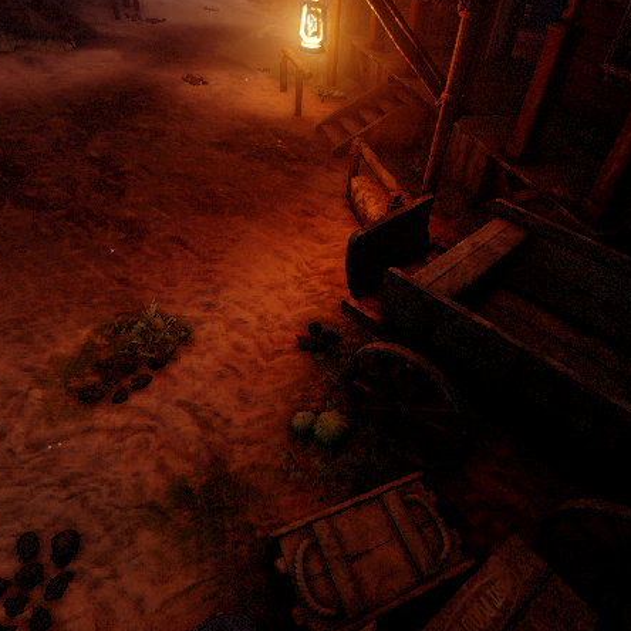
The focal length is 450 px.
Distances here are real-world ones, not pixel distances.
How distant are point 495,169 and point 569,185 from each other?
1280 millimetres

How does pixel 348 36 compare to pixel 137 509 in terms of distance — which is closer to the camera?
pixel 137 509

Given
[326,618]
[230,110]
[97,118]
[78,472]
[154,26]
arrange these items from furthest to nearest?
[154,26] > [230,110] > [97,118] > [78,472] > [326,618]

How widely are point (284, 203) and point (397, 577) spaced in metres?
5.40

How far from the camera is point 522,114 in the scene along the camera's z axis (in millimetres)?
5939

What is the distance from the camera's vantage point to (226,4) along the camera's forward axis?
58.6ft

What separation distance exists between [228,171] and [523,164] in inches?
179

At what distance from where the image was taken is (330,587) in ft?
8.36

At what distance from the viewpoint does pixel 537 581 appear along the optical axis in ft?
8.16

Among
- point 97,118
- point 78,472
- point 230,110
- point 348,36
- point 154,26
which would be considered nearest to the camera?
point 78,472

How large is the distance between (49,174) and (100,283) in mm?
2838

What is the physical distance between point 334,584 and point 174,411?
2122mm

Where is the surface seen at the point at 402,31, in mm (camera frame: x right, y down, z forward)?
(780, -2490, 3913)

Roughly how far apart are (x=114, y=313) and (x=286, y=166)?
4117 mm

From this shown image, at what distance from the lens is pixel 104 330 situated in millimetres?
4744

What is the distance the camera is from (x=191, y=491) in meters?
3.56

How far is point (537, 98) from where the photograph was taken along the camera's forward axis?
563cm

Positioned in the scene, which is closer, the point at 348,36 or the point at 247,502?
the point at 247,502

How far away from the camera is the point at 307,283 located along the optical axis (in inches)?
216

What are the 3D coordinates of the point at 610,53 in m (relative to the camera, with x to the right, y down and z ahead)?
(5.12, -4.55, 7.32)

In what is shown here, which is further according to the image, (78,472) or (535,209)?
(535,209)

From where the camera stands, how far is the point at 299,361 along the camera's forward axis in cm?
457

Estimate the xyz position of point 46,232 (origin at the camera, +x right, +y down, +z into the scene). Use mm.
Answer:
(-3235, -1017, 5942)
